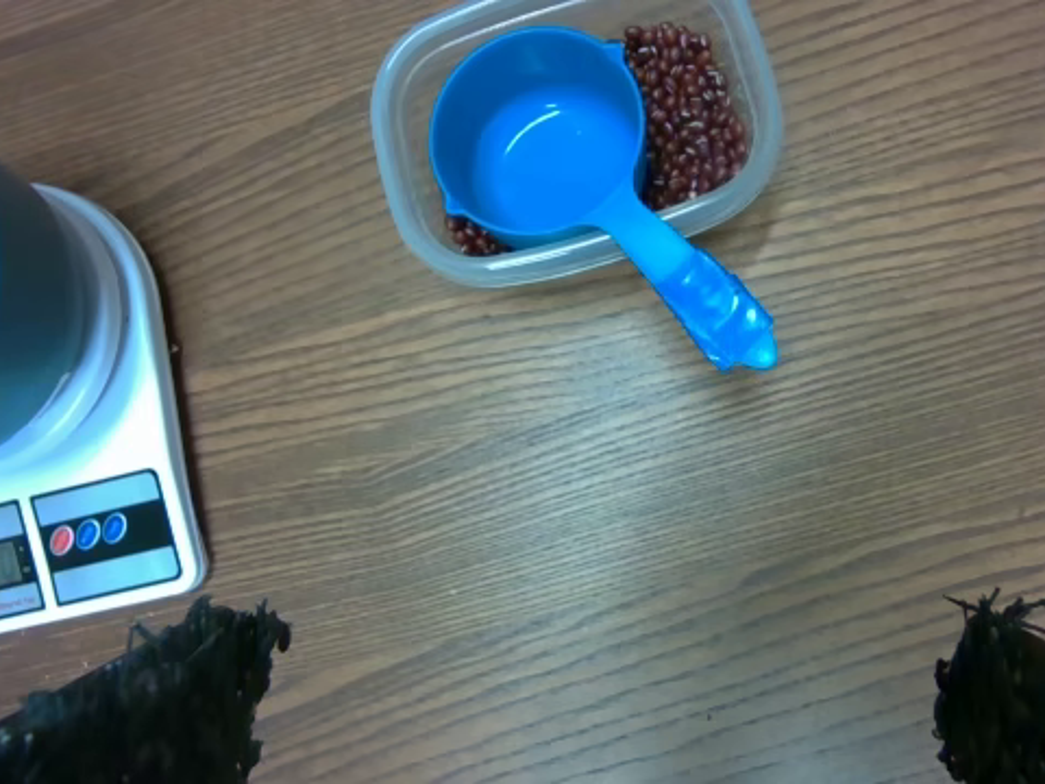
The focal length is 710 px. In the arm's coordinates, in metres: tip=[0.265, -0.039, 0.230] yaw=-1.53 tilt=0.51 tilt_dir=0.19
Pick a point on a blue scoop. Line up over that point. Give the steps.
Blue scoop: at (534, 142)
Spot straight below the gripper: (658, 503)
Offset right in the picture ≈ -0.056 m
Offset up in the picture ≈ 0.163 m
Picture right, in the arm's axes = (cos(yaw), sin(yaw)) = (cos(-1.53), sin(-1.53)) = (0.041, -0.999)
Picture up, in the arm's axes = (-sin(yaw), cos(yaw)) = (0.999, 0.041)
Move = offset right · picture right + offset up · picture up = -0.056 · (0.041, -0.999) + 0.163 · (0.999, 0.041) = (0.161, 0.063) m
Target = tip + move = (0.265, -0.039) + (0.161, 0.063) = (0.426, 0.024) m
Distance to move = √(0.161² + 0.063²) = 0.173 m
Lined up to begin with (within 0.02 m)? 0.173 ≥ 0.02, so no
